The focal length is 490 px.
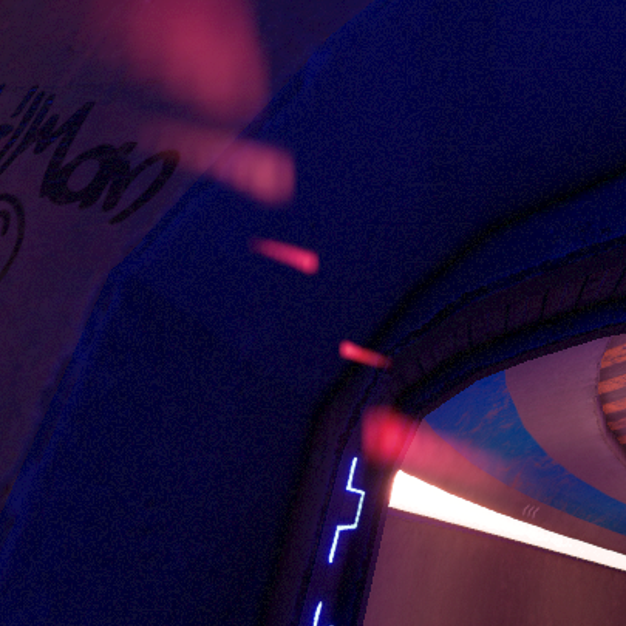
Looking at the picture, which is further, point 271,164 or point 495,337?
point 495,337

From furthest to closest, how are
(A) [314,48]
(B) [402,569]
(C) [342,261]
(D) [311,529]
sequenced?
1. (B) [402,569]
2. (D) [311,529]
3. (C) [342,261]
4. (A) [314,48]

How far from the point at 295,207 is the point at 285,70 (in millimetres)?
640

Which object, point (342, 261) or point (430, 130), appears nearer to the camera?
point (430, 130)

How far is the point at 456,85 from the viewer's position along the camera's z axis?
2.68 m

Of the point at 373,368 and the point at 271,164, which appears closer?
the point at 271,164

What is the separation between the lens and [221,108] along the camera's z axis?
2.08 m

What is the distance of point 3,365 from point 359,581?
4.82 m

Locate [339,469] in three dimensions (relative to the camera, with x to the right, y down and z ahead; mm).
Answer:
(218, 1247, 3946)

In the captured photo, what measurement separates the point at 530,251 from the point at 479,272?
0.45 metres

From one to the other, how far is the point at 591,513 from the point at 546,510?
12.8 ft

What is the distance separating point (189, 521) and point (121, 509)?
0.57 metres

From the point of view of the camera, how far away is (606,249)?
390 cm

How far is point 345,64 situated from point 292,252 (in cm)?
95

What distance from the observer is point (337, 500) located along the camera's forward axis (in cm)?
402

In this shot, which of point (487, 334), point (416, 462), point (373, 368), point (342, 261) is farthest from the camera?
point (416, 462)

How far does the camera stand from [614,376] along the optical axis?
10.4 metres

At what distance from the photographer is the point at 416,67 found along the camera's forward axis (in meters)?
2.42

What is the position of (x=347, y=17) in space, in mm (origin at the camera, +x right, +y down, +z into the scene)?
(147, -1236, 2064)

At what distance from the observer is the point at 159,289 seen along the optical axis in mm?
2122

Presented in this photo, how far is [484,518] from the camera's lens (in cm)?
1587

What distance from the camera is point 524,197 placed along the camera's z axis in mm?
3959

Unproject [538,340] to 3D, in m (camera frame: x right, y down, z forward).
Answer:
(2.72, 0.33, 5.83)
